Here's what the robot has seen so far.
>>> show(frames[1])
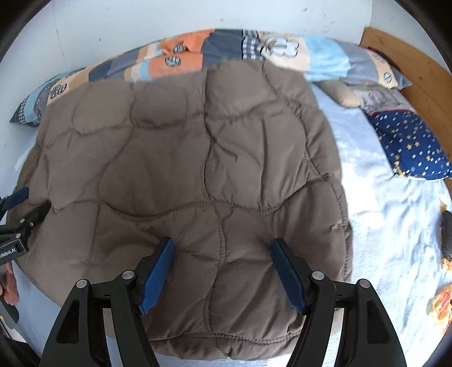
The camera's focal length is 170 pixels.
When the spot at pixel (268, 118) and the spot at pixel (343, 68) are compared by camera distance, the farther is the spot at pixel (343, 68).
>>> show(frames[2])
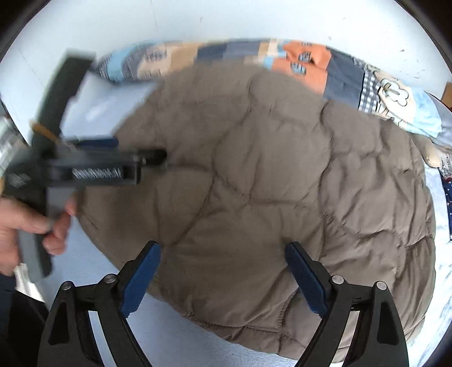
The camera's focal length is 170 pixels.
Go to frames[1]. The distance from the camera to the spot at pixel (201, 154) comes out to 5.5 inches.
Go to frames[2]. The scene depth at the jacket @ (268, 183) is 5.6 inches.
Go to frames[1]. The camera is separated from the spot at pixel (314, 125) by 5.5 inches.
